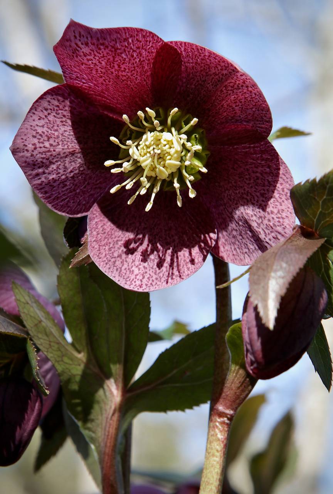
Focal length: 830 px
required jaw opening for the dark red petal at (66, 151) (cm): 3
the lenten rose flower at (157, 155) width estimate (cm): 7
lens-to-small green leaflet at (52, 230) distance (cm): 24
